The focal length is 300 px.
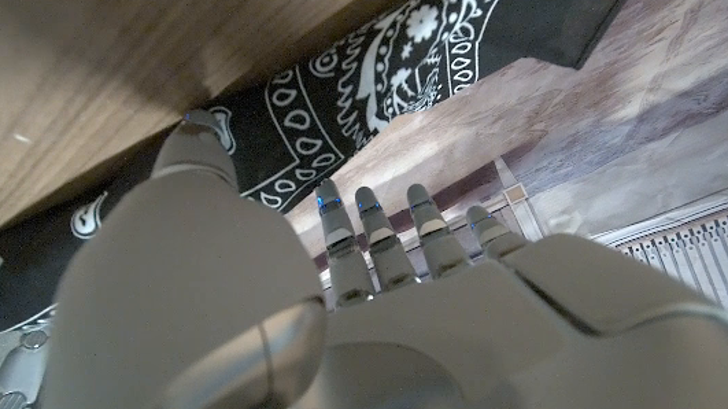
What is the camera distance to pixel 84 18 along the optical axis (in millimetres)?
65

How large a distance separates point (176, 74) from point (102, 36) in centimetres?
2.7

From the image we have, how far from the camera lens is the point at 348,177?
608mm

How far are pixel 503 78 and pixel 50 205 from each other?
21.61 inches

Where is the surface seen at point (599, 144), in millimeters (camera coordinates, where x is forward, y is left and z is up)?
(454, -338, 78)

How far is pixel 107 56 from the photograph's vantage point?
0.257 ft

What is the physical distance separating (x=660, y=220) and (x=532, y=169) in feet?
0.559

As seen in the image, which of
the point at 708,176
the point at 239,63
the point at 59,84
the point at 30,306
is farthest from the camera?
the point at 708,176

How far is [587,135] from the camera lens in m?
0.458

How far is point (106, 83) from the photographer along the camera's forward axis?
0.086 metres

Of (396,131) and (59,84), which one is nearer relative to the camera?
(59,84)

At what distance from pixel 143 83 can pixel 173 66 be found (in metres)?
0.011

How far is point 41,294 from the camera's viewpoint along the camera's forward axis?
0.141 meters

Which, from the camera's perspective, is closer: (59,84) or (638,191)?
(59,84)

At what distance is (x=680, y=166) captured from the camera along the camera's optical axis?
0.425m

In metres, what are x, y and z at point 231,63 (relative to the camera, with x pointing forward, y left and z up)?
(0.108, 0.048, 0.046)

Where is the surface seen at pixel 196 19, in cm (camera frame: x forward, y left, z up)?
(8.2, 4.5, 4.6)

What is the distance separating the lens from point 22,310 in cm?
14.3

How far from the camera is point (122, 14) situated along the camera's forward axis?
0.069 metres

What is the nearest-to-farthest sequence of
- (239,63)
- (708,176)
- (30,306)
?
(239,63), (30,306), (708,176)

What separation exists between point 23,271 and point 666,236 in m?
0.656

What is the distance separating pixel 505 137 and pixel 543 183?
0.283 ft

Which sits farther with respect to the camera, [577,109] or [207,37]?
[577,109]
